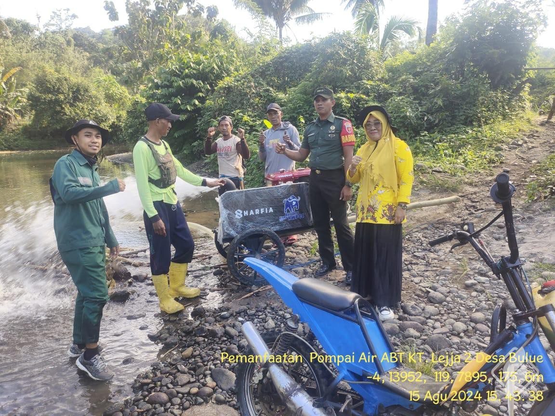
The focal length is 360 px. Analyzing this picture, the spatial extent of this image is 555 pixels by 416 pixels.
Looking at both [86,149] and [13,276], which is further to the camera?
[13,276]

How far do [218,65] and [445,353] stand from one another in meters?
15.6

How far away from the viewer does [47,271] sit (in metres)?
6.03

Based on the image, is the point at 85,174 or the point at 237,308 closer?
the point at 85,174

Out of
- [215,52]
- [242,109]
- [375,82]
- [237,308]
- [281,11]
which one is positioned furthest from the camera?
[281,11]

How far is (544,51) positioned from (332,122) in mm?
28974

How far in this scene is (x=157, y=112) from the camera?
3.57 meters

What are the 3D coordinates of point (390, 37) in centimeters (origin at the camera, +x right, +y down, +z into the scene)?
(492, -741, 1550)

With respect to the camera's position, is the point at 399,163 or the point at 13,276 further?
the point at 13,276

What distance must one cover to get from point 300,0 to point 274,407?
94.3 feet

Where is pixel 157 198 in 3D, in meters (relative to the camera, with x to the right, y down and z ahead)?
(-1.24, -0.10, 3.69)

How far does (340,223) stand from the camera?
4199 mm

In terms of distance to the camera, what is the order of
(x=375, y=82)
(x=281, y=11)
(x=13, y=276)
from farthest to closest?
(x=281, y=11) > (x=375, y=82) > (x=13, y=276)

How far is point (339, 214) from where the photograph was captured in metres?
4.20

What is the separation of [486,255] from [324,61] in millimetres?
11236

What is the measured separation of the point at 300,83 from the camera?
12.5m

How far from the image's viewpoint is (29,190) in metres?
13.4

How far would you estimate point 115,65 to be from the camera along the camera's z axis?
3691cm

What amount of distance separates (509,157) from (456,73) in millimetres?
3747

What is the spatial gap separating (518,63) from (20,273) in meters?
12.6

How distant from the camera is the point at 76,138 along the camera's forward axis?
2.99m

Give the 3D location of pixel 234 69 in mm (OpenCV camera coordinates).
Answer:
(-1964, -6404, 16453)

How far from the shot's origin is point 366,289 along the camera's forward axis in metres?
3.57
